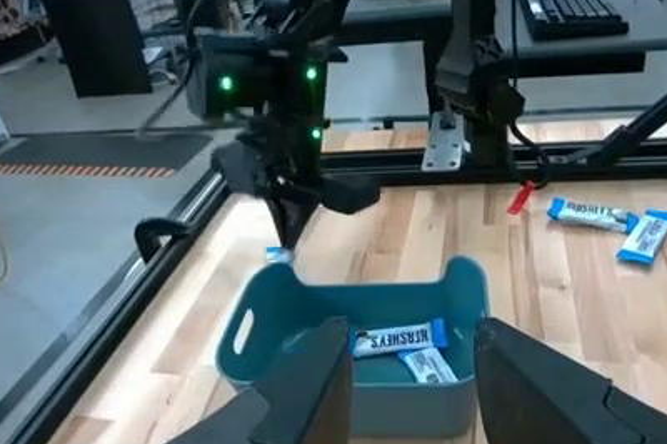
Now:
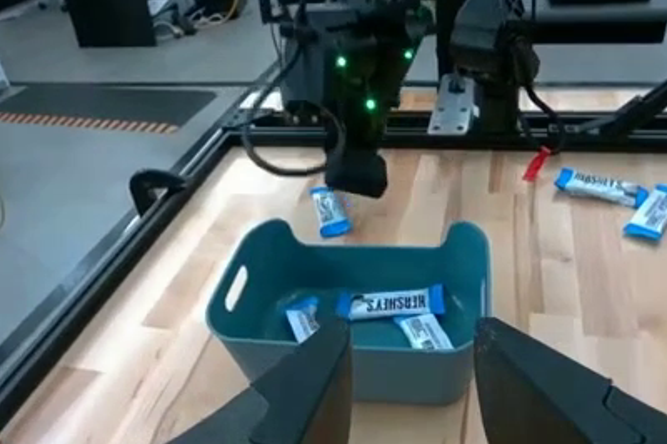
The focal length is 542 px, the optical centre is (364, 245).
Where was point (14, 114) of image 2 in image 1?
[14, 165]
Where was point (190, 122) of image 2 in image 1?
[188, 166]
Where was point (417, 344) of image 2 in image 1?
[422, 378]
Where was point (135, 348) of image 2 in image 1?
[146, 394]
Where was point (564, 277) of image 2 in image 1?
[562, 305]
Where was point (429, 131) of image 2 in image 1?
[423, 167]
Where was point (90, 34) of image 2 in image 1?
[88, 84]
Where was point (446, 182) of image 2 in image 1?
[442, 218]
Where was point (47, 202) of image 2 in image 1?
[49, 251]
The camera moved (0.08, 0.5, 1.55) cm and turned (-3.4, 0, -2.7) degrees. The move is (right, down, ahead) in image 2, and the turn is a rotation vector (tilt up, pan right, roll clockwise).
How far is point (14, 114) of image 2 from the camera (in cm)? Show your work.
In image 1: (14, 165)
Lens distortion: small
Without the rotation = (14, 165) rotated by (3.4, 0, 2.7) degrees = (15, 115)
Shift in x = 15 − 14 = 1 px, too small to triangulate
Depth by eye ≈ 322.5 cm
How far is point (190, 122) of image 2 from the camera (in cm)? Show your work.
In image 1: (188, 166)
Lens distortion: small
Without the rotation = (188, 166) rotated by (3.4, 0, 2.7) degrees = (191, 125)
Shift in y = 125 − 122 = 3 px, too small to triangulate
Depth by eye ≈ 286.2 cm
